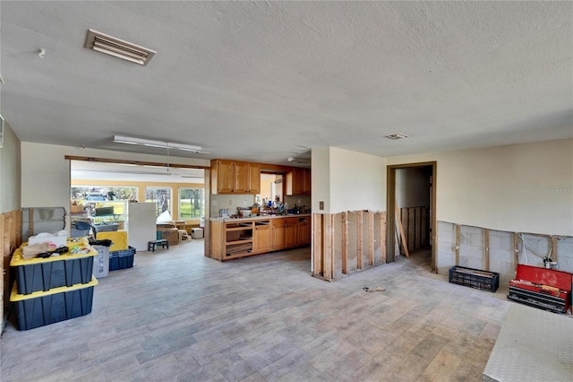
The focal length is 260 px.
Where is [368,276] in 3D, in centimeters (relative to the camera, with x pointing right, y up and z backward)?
(147, -154, -468)

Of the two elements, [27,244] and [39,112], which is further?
[27,244]

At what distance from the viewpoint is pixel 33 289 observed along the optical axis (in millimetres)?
2881

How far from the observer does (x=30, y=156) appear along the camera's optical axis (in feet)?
14.0

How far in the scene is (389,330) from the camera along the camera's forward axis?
2816mm

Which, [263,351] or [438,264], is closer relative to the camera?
[263,351]

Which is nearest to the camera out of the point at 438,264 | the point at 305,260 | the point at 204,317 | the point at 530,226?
the point at 204,317

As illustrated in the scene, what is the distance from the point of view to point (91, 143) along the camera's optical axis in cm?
430

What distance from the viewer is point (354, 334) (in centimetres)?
274

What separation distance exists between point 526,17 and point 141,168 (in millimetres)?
7721

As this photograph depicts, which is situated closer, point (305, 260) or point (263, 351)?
point (263, 351)

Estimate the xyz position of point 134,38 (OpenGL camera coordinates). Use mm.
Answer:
(-785, 789, -1349)

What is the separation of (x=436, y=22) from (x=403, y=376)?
2.47 metres

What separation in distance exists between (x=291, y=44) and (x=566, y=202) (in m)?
4.66

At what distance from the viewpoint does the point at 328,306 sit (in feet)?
11.2

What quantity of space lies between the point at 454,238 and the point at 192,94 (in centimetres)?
502

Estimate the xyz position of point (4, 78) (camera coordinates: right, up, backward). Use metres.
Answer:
(-1.95, 0.77, -1.80)

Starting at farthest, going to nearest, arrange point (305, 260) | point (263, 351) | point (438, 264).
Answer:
1. point (305, 260)
2. point (438, 264)
3. point (263, 351)

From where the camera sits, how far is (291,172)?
7.54 metres

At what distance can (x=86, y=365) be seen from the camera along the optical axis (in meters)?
2.24

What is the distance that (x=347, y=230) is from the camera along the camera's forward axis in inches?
191

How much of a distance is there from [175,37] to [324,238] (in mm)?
3814

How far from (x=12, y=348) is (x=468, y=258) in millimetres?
6273
